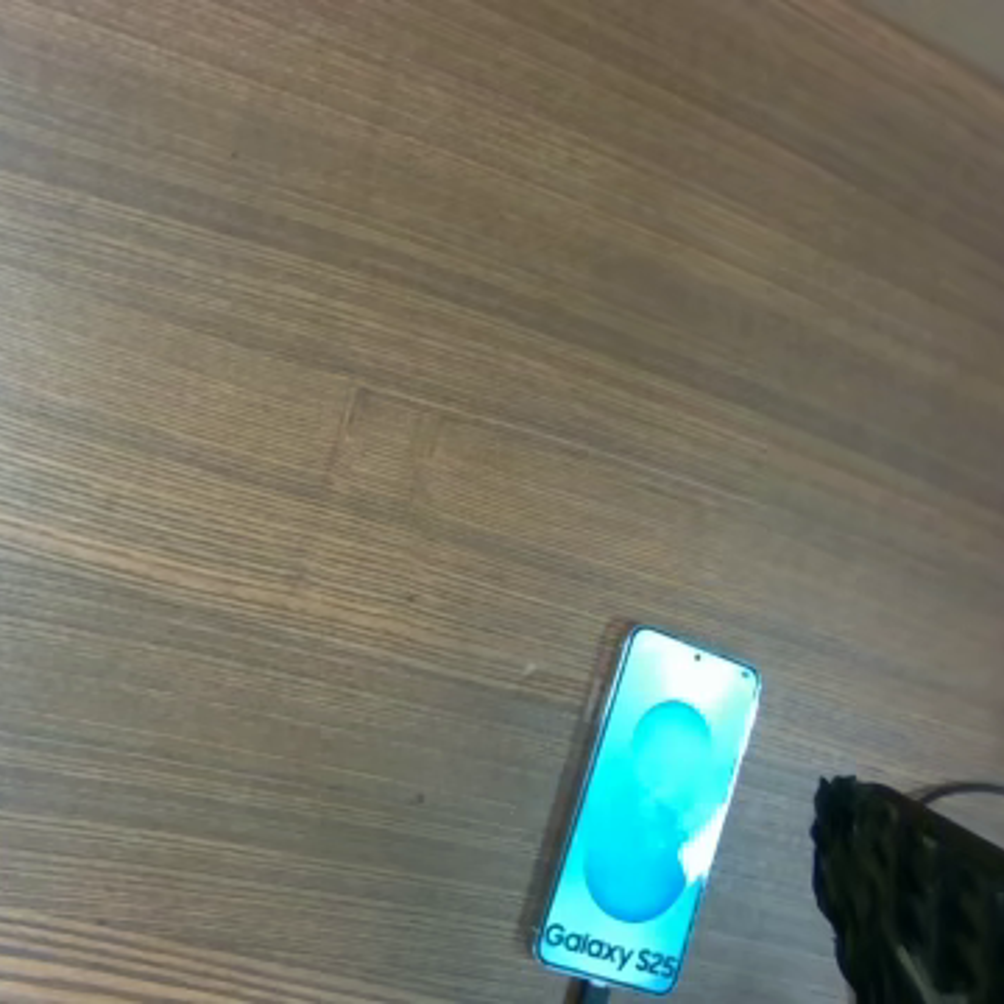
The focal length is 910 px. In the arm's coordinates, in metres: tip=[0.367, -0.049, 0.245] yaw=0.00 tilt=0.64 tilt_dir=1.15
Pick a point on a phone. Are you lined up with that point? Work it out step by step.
Phone: at (679, 709)
Where the gripper would land if lowered straight down: (207, 672)
Gap right in the image ≈ 0.201 m
Gap up in the image ≈ -0.018 m
Image right, in the arm's axes = (cos(yaw), sin(yaw)) = (cos(0.00), sin(0.00)) = (1.000, 0.000)
Image up, in the arm's axes = (-sin(yaw), cos(yaw)) = (0.000, 1.000)
Move = gap right × image right + gap up × image up = 0.201 × (1.000, 0.000) + (-0.018) × (0.000, 1.000) = (0.201, -0.018) m
Goal = tip + move = (0.367, -0.049) + (0.201, -0.018) = (0.568, -0.067) m
Distance to move = √(0.201² + (-0.018)²) = 0.202 m
Lined up (within 0.02 m)? 0.202 ≥ 0.02, so no
